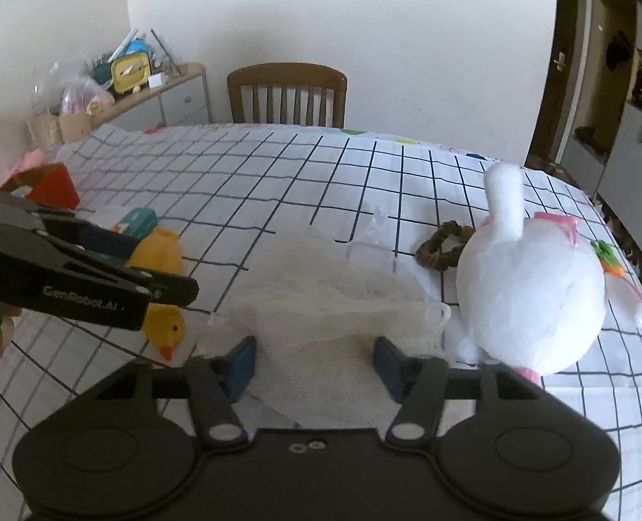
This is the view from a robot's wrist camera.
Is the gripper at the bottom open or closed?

The gripper is open.

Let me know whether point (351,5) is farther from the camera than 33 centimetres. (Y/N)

Y.

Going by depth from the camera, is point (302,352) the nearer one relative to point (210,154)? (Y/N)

Y.

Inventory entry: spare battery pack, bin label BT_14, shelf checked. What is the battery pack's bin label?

The bin label is BT_14.

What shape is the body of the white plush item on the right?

Round, like a ball

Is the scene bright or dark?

Bright

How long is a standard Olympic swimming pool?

50 metres

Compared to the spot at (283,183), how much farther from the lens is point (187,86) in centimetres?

Around 57.5 centimetres.

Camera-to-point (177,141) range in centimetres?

Around 44.4 centimetres.

